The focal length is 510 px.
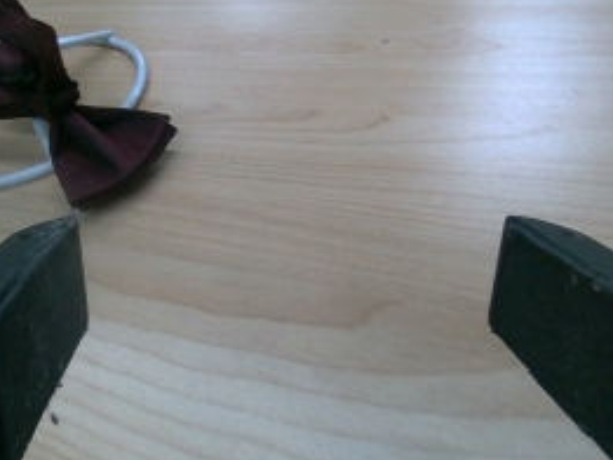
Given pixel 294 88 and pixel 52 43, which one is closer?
pixel 52 43

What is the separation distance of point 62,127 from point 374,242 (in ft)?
0.476

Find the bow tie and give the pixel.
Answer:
[62,113]

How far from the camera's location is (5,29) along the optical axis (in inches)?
7.33

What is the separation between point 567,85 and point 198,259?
0.177 meters

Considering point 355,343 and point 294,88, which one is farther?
point 294,88

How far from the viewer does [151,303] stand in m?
0.181

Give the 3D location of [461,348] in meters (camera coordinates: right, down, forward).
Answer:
(0.046, 0.036, 0.162)

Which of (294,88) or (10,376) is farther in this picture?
(294,88)

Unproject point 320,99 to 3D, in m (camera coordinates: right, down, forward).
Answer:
(0.006, -0.063, 0.248)

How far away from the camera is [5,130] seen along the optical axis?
260mm

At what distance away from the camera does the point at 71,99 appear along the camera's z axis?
217 mm

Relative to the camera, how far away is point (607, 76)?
237 millimetres

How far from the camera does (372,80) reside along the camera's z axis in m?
0.253

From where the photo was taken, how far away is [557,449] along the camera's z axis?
0.142 meters

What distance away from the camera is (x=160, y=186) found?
0.721ft

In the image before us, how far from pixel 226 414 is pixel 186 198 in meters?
0.095
